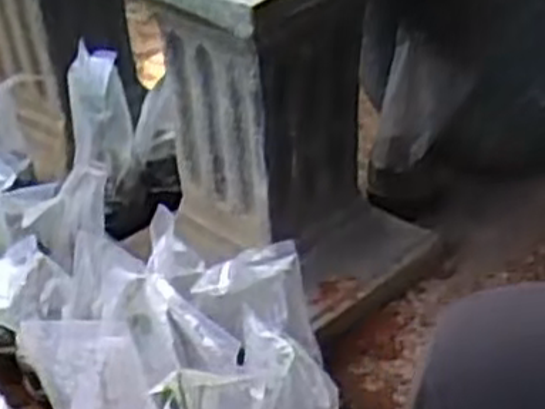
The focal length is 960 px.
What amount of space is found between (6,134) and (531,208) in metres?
0.734

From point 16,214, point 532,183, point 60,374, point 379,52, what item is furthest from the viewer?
point 532,183

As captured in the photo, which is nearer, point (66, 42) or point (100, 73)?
point (100, 73)

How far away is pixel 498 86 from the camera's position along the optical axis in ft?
3.895

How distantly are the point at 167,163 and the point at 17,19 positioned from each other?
0.293m

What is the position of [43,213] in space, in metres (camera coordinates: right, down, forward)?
(-0.254, 0.009, 1.055)

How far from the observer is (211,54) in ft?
3.212

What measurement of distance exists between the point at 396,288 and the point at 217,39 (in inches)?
15.28

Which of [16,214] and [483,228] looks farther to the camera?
[483,228]

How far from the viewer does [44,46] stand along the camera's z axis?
1.266 metres

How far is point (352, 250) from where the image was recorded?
111.7 cm

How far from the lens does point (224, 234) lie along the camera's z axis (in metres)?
1.107

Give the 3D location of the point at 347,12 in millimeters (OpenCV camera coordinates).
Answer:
(78, -198, 988)

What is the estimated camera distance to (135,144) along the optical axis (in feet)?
4.084

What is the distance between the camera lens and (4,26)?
136.6 centimetres

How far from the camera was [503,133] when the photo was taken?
4.127ft

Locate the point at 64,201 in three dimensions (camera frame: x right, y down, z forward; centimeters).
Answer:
(-23.1, -0.3, 105.8)

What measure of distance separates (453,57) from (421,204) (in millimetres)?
209

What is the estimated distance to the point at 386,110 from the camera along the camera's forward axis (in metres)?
1.243

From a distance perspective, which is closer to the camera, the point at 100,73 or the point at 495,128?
the point at 100,73

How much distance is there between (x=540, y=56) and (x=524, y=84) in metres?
0.041

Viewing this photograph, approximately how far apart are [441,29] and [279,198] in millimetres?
313

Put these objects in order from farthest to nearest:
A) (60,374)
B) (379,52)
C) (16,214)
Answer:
1. (379,52)
2. (16,214)
3. (60,374)
